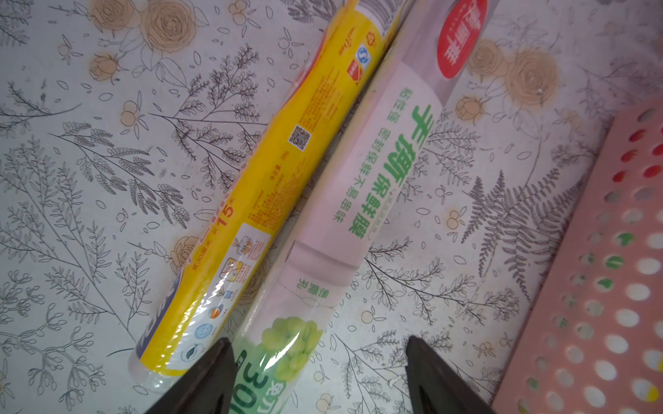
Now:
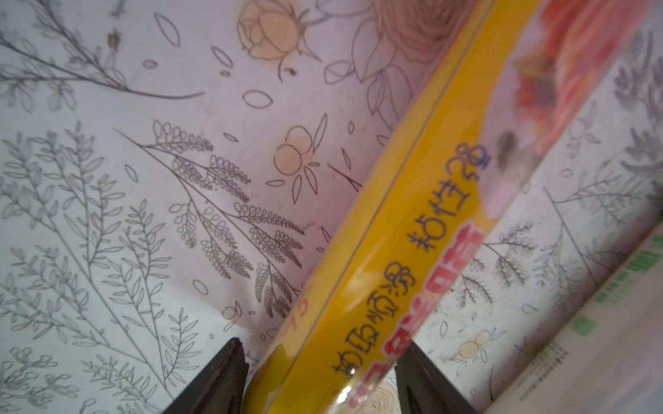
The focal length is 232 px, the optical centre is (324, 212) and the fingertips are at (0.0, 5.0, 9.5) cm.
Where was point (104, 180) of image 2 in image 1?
[45, 158]
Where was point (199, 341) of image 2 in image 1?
[107, 242]
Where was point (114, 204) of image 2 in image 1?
[51, 168]
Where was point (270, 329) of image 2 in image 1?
[149, 222]
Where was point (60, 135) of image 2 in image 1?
[26, 144]
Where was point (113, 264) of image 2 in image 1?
[54, 203]
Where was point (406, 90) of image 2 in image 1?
[174, 64]
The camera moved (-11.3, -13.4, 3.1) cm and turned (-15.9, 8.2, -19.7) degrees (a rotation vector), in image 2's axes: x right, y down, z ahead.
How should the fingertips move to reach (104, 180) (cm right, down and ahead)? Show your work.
Same point in image 1: (45, 158)
Lens distortion: small
With the camera's turn undone = (45, 158) rotated by (15.9, -8.2, 19.7) degrees = (-66, -90)
Disparity in y = -90 - 180 = -270 px
Pixels from centre = -90 - 212 = -302 px
Depth = (focal length * move down - pixels from centre * move ahead) / disparity = (232 * (-13.4) - (-302) * 3.1) / (-270) = (-3108.8 - (-936.2)) / (-270) = -2172.6 / (-270) = 8.0 cm
Right of the camera = (x - centre x) * depth / focal length = (104 - 324) * 8.0 / 232 = -7.6 cm
Down from the camera = (y - centre y) * depth / focal length = (180 - 212) * 8.0 / 232 = -1.1 cm
From the fingertips = (right, down, depth) - fingertips = (-7.6, -1.1, 8.0) - (0.0, 5.0, 9.5) = (-7.6, -6.1, -1.5) cm
Is that point where the fingertips would close? no
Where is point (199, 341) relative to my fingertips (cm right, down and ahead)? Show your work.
Same point in image 1: (107, 242)
Lens distortion: small
With the camera's turn undone = (107, 242) rotated by (15.9, -8.2, 19.7) degrees = (35, 78)
Disparity in y = 78 - 341 = -263 px
Pixels from centre = 78 - 212 = -134 px
Depth = (focal length * move down - pixels from centre * move ahead) / disparity = (232 * (-13.4) - (-134) * 3.1) / (-263) = (-3108.8 - (-415.4)) / (-263) = -2693.4 / (-263) = 10.2 cm
Right of the camera: about -5.5 cm
Down from the camera: about 5.2 cm
From the fingertips = (right, down, depth) - fingertips = (-5.5, 5.2, 10.2) - (0.0, 5.0, 9.5) = (-5.5, 0.2, 0.7) cm
Is that point where the fingertips would close? no
